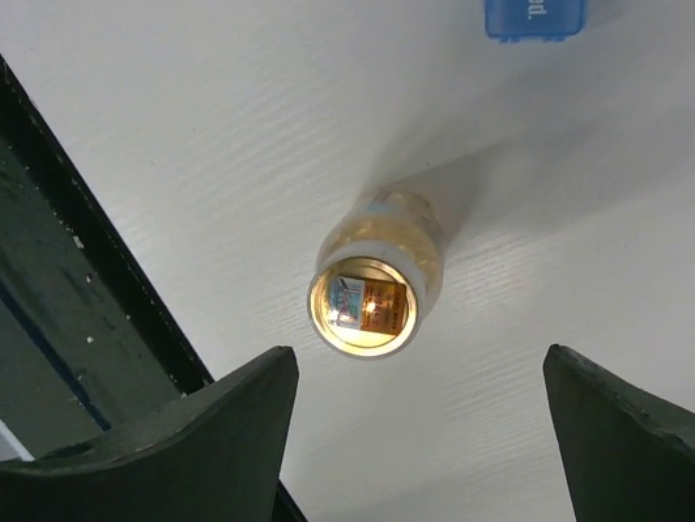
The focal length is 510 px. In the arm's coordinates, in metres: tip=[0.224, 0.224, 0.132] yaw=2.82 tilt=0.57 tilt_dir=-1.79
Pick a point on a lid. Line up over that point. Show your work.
Lid: pixel (524, 9)
Where the gripper would land: (425, 323)
Gap right in the image ≈ 0.036 m
Gap up in the image ≈ 0.108 m
Image right, in the arm's axes = (cos(yaw), sin(yaw)) = (cos(2.82), sin(2.82)) = (-0.949, 0.316)
Image up, in the arm's axes = (-sin(yaw), cos(yaw)) = (-0.316, -0.949)
Move = gap right * image right + gap up * image up = 0.036 * (-0.949, 0.316) + 0.108 * (-0.316, -0.949) = (-0.068, -0.091) m
Goal = tip + move = (0.224, 0.224) + (-0.068, -0.091) = (0.156, 0.133) m
Length of the move = sqrt((-0.068)^2 + (-0.091)^2) = 0.114 m
Already lined up (within 0.02 m)? 0.114 >= 0.02, so no
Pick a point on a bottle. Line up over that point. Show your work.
Bottle: pixel (375, 287)
Where the gripper would land: (425, 323)
Gap right in the image ≈ -0.016 m
Gap up in the image ≈ 0.014 m
Image right, in the arm's axes = (cos(yaw), sin(yaw)) = (cos(2.82), sin(2.82)) = (-0.949, 0.316)
Image up, in the arm's axes = (-sin(yaw), cos(yaw)) = (-0.316, -0.949)
Move = gap right * image right + gap up * image up = -0.016 * (-0.949, 0.316) + 0.014 * (-0.316, -0.949) = (0.011, -0.018) m
Goal = tip + move = (0.224, 0.224) + (0.011, -0.018) = (0.235, 0.206) m
Length of the move = sqrt(0.011^2 + (-0.018)^2) = 0.021 m
Already lined up (within 0.02 m)? 0.021 >= 0.02, so no
